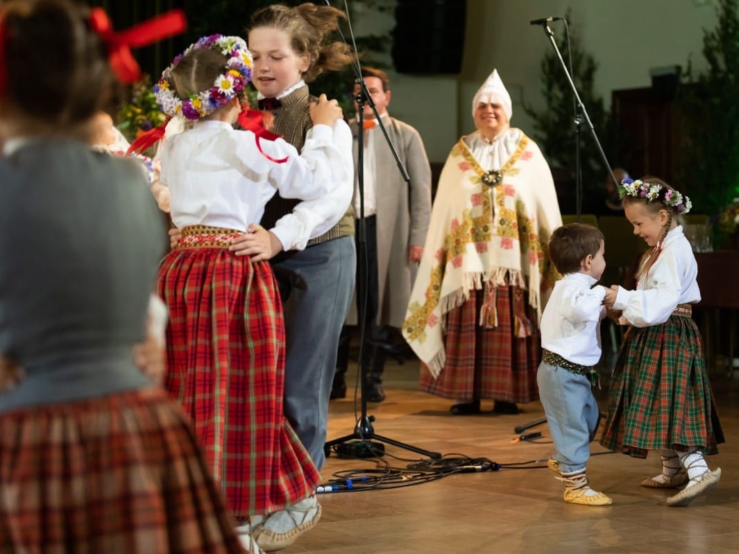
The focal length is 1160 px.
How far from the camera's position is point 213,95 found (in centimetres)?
269

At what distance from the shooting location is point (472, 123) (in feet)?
39.0

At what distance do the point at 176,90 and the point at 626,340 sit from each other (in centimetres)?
197

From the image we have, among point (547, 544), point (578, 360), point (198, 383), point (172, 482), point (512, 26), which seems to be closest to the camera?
point (172, 482)

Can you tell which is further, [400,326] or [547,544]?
[400,326]

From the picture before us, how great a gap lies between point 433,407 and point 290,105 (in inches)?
132

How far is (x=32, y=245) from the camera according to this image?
4.87 ft

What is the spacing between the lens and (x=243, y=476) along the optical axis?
2694 mm

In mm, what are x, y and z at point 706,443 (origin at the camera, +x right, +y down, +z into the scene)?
(1110, 549, 3817)

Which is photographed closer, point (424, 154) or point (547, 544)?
point (547, 544)

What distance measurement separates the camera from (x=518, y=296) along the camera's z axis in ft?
18.7

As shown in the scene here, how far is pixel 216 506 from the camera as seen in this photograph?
1.62m

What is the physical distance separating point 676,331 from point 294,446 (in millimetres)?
1648

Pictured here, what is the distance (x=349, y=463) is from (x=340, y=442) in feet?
0.52

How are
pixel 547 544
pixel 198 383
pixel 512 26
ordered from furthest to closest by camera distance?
pixel 512 26, pixel 547 544, pixel 198 383

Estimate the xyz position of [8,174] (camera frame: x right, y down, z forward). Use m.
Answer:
(-0.46, -0.13, 1.49)

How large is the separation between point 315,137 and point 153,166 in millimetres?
1111

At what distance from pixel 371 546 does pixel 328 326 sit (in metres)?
0.61

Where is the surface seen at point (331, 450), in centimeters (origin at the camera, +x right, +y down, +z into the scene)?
(-15, 70, 472)

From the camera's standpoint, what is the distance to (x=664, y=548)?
10.1 ft

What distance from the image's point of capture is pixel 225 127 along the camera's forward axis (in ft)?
9.01

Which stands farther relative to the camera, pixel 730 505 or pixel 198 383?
pixel 730 505

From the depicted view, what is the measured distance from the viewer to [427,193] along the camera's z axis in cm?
643
